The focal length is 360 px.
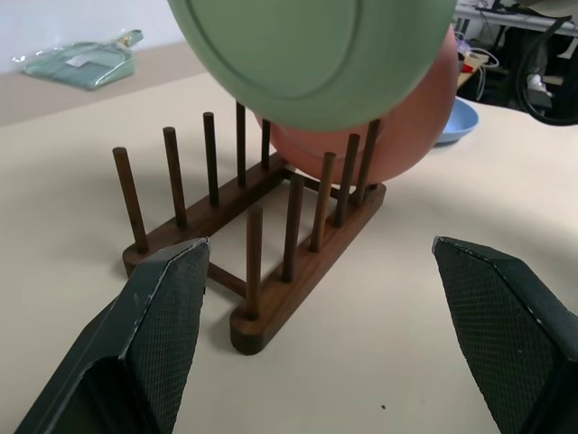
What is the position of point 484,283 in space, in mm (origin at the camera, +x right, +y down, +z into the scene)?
(43, 14, 78)

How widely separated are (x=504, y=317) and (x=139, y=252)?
0.768ft

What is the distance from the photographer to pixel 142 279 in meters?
0.071

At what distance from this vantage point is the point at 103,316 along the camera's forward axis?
0.216 feet

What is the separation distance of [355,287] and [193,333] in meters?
0.188

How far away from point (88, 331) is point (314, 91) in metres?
0.185

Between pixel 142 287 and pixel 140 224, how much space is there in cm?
18.9

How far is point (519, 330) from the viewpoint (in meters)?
0.066

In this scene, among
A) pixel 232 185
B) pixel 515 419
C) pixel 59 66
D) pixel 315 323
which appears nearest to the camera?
pixel 515 419

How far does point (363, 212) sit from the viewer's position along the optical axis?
31.2 centimetres

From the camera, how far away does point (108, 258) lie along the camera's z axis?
26.2cm

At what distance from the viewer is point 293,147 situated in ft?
1.121

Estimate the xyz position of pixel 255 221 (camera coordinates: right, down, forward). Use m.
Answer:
(-0.016, 0.002, 0.175)

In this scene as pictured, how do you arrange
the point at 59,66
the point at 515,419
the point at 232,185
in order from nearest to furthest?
the point at 515,419
the point at 232,185
the point at 59,66

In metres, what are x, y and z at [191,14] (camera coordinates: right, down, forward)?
(-0.063, -0.131, 0.229)

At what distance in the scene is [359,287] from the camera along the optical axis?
26.0cm

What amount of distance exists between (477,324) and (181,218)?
23.4 centimetres

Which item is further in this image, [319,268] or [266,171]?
[266,171]

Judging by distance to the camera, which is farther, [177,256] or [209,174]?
[209,174]

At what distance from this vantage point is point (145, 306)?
0.064 meters

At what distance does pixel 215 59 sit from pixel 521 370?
9.44 inches

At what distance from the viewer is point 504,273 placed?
0.239 ft

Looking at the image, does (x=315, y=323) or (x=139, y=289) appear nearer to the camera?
(x=139, y=289)
